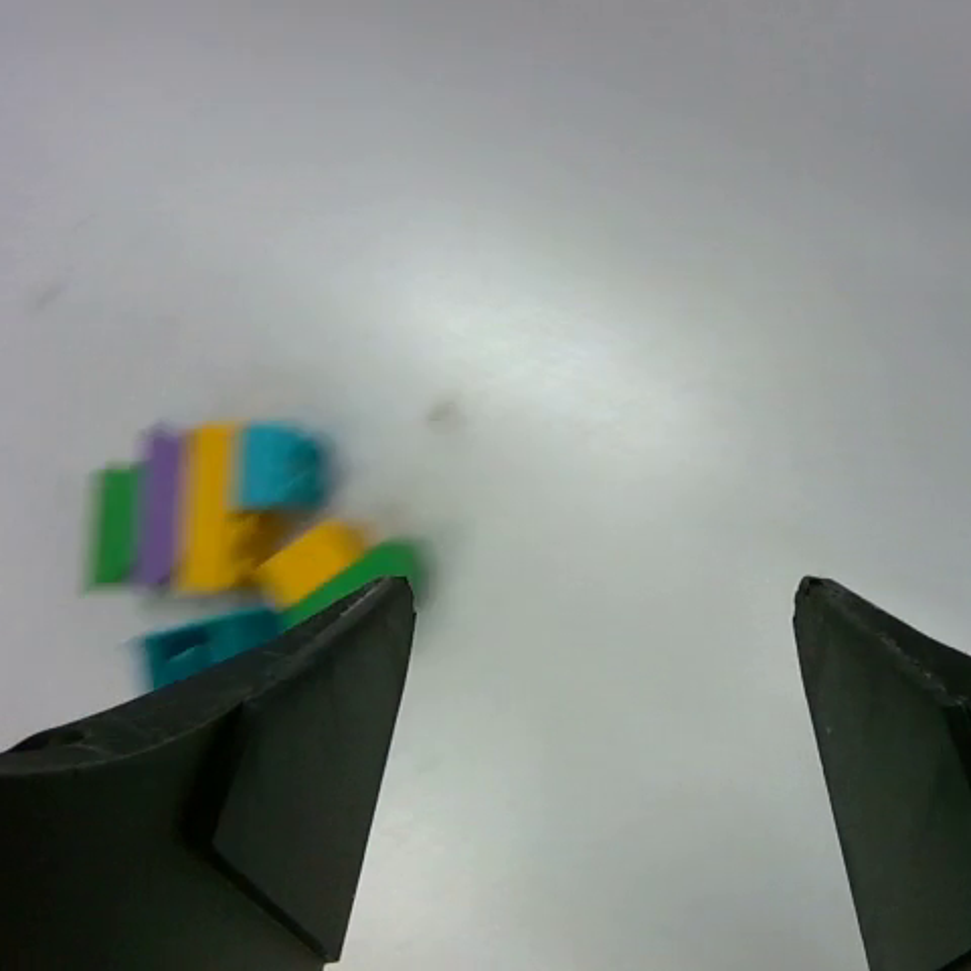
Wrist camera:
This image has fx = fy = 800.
Prompt: If you widened the canvas to add room next to the purple brick at (x=158, y=500) on the side away from the plain yellow lego at (x=330, y=545), which edge would you extend, left or right?
Response: Left.

Prompt: If the purple brick at (x=158, y=500)'s image x-coordinate (increasing rightward) were mistakenly reported using the plain yellow lego at (x=330, y=545)'s, would the value be too large or too small?
Response: Too large.

